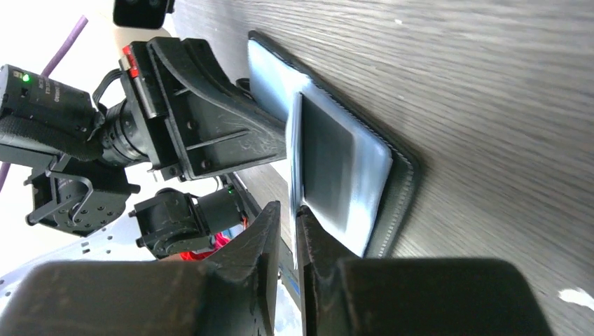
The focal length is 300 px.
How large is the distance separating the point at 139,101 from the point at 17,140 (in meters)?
0.092

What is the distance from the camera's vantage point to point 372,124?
0.420 ft

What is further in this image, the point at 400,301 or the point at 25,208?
the point at 25,208

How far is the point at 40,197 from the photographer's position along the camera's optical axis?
0.917 feet

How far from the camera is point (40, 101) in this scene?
0.211 metres

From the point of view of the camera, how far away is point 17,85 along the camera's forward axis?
0.201m

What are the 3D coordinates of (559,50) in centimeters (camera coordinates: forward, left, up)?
(6.5, -5.8, 2.6)

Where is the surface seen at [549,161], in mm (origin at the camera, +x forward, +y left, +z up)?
(75, -64, 3)

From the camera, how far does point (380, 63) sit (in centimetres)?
11.5

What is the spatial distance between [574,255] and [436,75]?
6.1cm

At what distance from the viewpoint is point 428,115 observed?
0.338ft

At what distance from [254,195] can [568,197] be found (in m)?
0.357

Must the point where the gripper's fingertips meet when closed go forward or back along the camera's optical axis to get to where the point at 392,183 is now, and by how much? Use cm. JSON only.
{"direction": "back", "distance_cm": 1.9}

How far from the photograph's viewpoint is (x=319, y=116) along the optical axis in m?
0.160

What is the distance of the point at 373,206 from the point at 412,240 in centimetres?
2.3

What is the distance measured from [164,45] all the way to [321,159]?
0.424ft

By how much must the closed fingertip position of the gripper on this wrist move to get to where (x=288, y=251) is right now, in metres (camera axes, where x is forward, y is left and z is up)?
(0.197, 0.002, -0.073)

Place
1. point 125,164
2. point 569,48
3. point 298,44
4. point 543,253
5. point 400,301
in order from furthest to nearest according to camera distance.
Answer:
point 125,164, point 298,44, point 543,253, point 569,48, point 400,301

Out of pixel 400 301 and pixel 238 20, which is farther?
pixel 238 20

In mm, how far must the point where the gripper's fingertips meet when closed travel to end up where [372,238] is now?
49

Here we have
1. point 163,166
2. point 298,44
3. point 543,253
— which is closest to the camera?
point 543,253

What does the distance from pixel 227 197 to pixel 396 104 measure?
0.374 m

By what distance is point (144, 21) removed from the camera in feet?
0.727

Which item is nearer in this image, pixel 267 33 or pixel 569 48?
pixel 569 48

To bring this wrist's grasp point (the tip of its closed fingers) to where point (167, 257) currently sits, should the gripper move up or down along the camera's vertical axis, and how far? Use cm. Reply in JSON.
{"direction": "down", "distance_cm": 10.1}

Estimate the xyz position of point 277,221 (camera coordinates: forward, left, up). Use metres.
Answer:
(0.123, 0.006, -0.020)

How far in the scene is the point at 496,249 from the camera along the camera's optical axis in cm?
9.8
